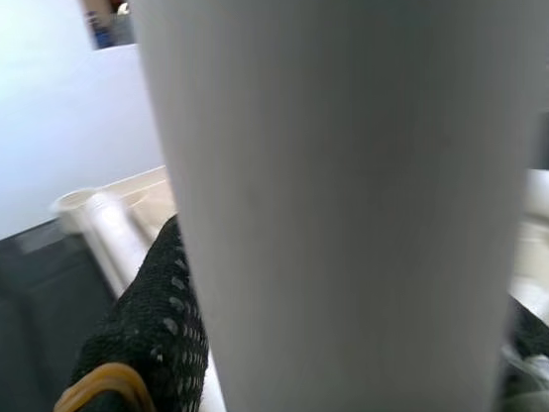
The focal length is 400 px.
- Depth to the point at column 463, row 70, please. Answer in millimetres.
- about 43 millimetres
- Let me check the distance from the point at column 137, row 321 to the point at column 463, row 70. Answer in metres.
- about 0.054 metres
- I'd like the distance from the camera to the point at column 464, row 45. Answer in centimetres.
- about 4.1 centimetres
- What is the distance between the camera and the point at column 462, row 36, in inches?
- about 1.6 inches
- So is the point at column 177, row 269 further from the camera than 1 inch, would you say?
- yes
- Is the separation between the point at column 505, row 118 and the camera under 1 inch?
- no
